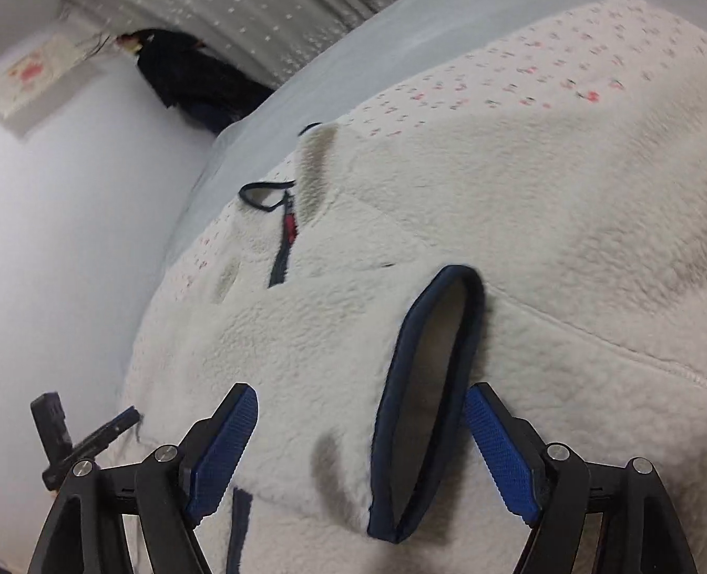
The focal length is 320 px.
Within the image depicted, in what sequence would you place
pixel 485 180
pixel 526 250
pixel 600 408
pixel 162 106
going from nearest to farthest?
pixel 600 408, pixel 526 250, pixel 485 180, pixel 162 106

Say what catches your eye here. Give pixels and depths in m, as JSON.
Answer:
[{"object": "sleeve cuff", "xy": [428, 405], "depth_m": 0.116}]

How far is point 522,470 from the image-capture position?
0.063m

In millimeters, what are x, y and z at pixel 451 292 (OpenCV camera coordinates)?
(40, 2, 128)

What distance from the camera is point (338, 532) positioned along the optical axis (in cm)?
11.3

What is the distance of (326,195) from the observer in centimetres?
25.8

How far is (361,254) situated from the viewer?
19.7 cm

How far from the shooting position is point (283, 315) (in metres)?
0.207

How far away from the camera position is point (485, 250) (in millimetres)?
134

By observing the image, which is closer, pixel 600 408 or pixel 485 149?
pixel 600 408

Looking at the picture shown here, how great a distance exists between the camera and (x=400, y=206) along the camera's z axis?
19.1 centimetres

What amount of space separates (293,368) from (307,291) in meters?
0.048

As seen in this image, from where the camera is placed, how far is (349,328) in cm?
16.2

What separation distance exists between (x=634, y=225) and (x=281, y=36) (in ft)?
7.270

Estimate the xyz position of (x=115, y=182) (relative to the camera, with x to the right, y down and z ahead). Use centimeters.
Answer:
(-129.0, -57.9, 134.4)

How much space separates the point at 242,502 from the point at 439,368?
0.154 m

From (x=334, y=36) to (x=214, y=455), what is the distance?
7.204ft

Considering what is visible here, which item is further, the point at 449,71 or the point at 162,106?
the point at 162,106
